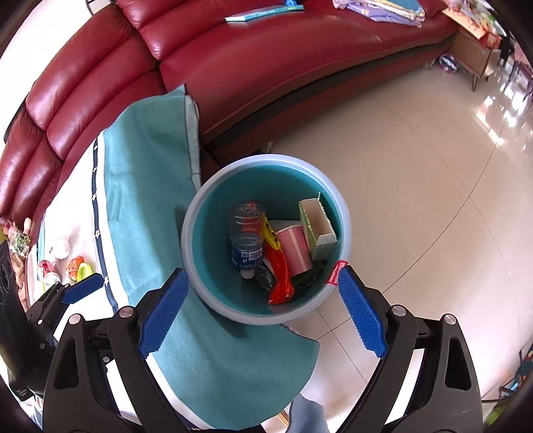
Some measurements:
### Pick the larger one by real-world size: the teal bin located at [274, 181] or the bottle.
the teal bin

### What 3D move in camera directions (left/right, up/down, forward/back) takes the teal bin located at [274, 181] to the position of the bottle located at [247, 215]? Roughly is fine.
left 5 centimeters / down 6 centimeters / forward 4 centimeters

